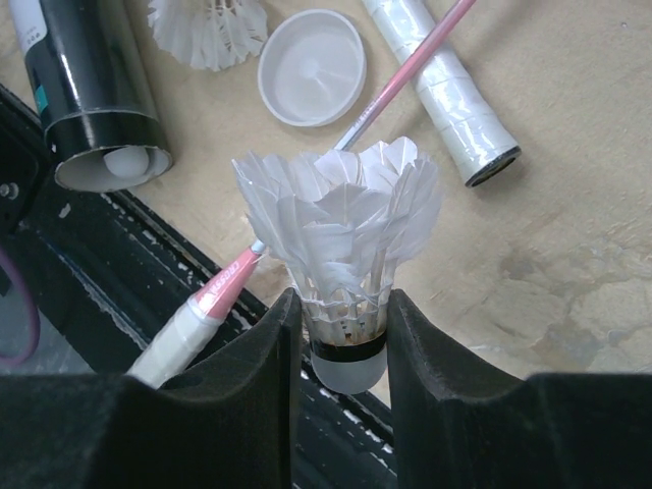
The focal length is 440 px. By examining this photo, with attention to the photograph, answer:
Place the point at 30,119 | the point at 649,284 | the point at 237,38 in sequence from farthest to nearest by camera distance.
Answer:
the point at 30,119
the point at 237,38
the point at 649,284

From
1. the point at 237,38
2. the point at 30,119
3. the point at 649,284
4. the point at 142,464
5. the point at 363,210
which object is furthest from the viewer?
the point at 30,119

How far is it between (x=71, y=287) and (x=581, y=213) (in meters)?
0.343

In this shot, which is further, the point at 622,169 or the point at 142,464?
the point at 622,169

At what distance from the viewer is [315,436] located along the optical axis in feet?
0.847

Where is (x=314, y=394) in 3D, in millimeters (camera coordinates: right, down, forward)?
(-7, 89, 260)

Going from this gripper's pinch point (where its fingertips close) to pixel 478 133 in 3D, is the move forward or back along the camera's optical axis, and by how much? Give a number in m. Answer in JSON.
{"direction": "forward", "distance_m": 0.052}

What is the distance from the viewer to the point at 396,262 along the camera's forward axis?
132 mm

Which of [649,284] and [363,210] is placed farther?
[649,284]

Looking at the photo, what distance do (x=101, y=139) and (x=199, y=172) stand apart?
6.1cm

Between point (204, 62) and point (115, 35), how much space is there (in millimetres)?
53

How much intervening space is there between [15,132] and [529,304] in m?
0.398

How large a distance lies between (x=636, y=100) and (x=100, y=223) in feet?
1.120

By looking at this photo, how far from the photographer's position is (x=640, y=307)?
194mm

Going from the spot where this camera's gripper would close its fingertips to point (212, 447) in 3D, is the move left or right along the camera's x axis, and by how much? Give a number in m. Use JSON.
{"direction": "left", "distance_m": 0.020}

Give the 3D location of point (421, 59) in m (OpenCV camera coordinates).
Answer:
(0.045, -0.088, 0.209)

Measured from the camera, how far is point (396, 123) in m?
0.242

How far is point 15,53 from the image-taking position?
376mm

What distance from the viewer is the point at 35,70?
0.877ft

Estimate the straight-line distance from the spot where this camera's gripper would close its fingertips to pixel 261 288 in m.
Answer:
0.138

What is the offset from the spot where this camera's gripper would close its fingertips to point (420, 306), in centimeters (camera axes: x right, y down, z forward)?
(4.4, 1.5, 8.5)

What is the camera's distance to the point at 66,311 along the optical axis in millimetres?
340

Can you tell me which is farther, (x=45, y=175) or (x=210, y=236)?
(x=45, y=175)

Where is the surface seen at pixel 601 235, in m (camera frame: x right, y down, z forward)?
(0.131, -0.004, 0.201)

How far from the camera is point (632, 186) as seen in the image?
19.6cm

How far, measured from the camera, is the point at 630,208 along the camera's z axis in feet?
0.645

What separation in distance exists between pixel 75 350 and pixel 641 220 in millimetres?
371
